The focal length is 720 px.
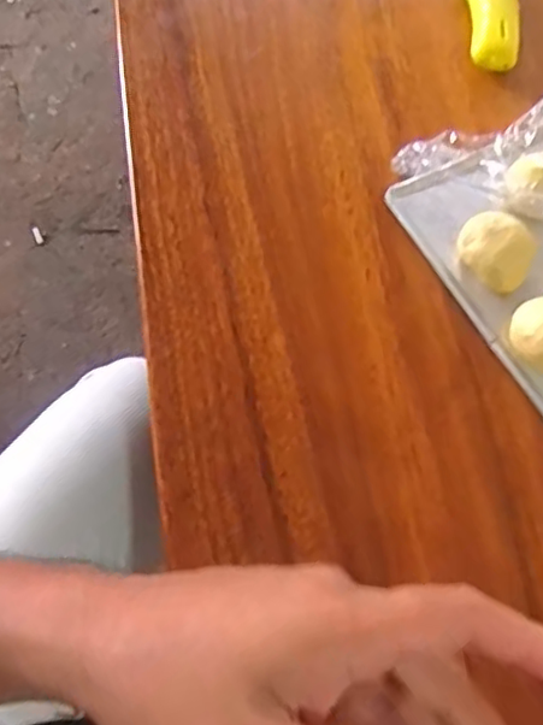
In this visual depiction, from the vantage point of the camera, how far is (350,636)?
0.240 m

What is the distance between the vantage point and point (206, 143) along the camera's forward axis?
48.6 cm

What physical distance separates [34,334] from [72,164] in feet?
1.373

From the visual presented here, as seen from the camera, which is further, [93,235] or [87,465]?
[93,235]

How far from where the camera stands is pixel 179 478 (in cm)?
39.6

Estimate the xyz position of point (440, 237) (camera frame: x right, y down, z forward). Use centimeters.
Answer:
(10.8, -8.1, 45.8)

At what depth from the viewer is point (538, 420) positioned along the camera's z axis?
1.330ft

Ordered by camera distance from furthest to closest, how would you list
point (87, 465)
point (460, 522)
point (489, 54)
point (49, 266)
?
point (49, 266) → point (87, 465) → point (489, 54) → point (460, 522)

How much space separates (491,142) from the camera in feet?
1.556

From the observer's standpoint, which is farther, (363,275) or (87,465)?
(87,465)

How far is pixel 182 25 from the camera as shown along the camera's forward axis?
1.731ft

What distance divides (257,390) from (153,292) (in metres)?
0.090

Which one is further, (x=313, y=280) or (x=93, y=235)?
(x=93, y=235)

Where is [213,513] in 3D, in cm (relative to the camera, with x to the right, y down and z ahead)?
(-3.1, 7.8, 39.1)

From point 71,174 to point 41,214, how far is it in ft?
0.383

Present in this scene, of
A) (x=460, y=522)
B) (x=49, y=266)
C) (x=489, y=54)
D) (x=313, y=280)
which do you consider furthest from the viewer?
(x=49, y=266)

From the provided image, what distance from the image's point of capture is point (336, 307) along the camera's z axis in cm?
43.6

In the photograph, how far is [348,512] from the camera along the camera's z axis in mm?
390

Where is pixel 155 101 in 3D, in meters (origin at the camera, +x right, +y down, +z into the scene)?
(-0.084, -0.191, 0.502)

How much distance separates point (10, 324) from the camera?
1.292 m

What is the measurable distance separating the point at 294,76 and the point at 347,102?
48 mm

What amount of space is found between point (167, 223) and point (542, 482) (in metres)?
0.267

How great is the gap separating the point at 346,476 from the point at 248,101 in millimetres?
278
